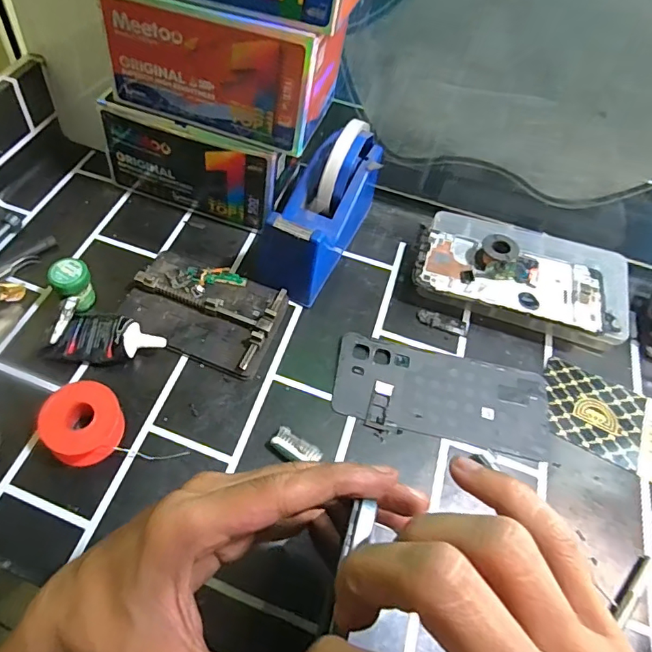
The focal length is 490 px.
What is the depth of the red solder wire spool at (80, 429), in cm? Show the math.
Edges: (35, 424), (125, 424)
Real size ≈ 6.4 cm
Size in pixels = 125 − 35 = 90 px
Distance = focal length × real size / size in pixels = 490 × 6.4 / 90 = 34.8 cm
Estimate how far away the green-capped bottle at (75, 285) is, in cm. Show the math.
Edges: (78, 258), (78, 312)
Real size ≈ 4.6 cm
Size in pixels = 312 − 258 = 54 px
Distance = focal length × real size / size in pixels = 490 × 4.6 / 54 = 41.7 cm
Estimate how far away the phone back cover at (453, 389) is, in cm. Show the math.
Edges: (335, 375), (548, 421)
Real size ≈ 17.4 cm
Size in pixels = √((548 − 335)² + (421 − 375)²) = 218 px
Distance = focal length × real size / size in pixels = 490 × 17.4 / 218 = 39.1 cm
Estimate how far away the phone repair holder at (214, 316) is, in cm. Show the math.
Edges: (133, 279), (274, 339)
Real size ≈ 13.2 cm
Size in pixels = √((274 − 133)² + (339 − 279)²) = 153 px
Distance = focal length × real size / size in pixels = 490 × 13.2 / 153 = 42.3 cm
